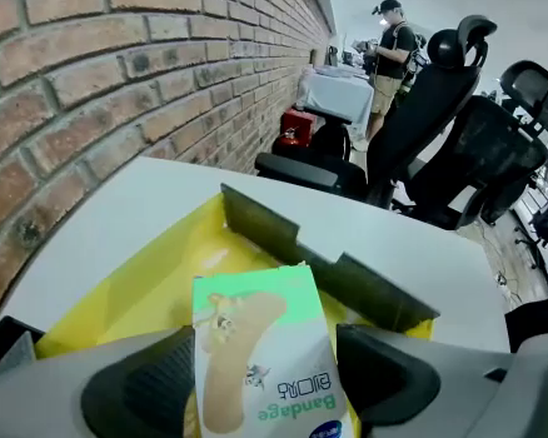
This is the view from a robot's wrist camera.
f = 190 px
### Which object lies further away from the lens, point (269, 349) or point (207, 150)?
point (207, 150)

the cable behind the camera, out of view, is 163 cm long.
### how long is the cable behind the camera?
163 cm

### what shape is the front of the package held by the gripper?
the front of the package is rectangular.

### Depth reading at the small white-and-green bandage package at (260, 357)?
Somewhere near 7.6 centimeters.

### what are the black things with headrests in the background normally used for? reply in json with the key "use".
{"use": "sitting on, usually at a desk"}

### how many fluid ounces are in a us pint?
there are 16 us fluid ounces in a us pint.

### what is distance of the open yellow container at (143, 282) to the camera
It's 12.9 centimeters away.

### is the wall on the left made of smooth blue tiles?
no, the wall on the left is made of reddish-brown bricks.

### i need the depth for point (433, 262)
Roughly 19.0 centimeters from the viewpoint.

